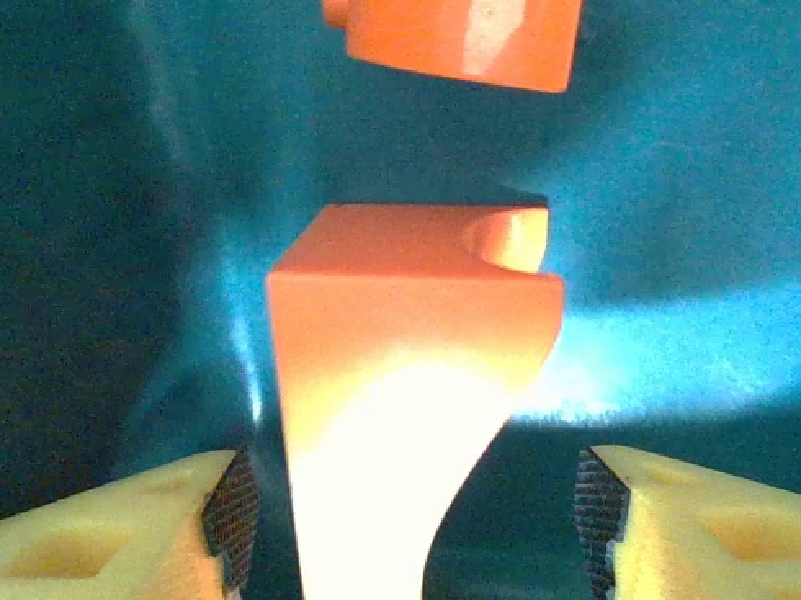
Which direction and how far sideways to align the fingertips with the teal dish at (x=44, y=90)? In centimeters, please. Roughly is fine.
Answer:
5 to the left
from the fingertips, is the orange brick under 4.2 cm away
Answer:
Yes.
would 2.3 cm of forward travel leave the gripper short of the teal dish
Answer:
No.
